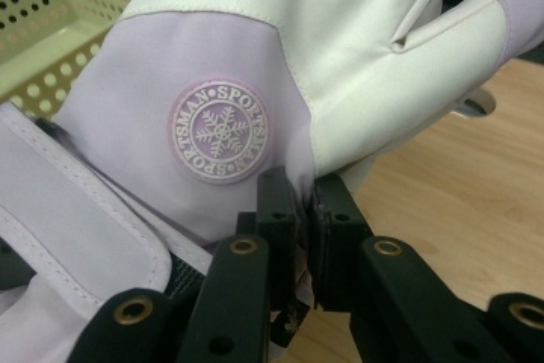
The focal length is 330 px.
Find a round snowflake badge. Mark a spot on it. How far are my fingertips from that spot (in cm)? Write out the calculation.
Where the fingertips would meet: at (289, 206), depth: about 11.2 cm
Round snowflake badge: at (221, 130), depth: about 9.2 cm
Ahead = object depth - fingertip depth = 9.2 - 11.2 = -2.0 cm
Right of the fingertips: about -2.1 cm
Down from the fingertips: about -2.3 cm
Total distance = sqrt(ahead^2 + right^2 + down^2) = sqrt((-2.0)^2 + (-2.1)^2 + (-2.3)^2) = 3.7 cm
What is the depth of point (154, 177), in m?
0.093
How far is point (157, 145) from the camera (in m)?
0.093
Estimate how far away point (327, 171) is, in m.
0.098
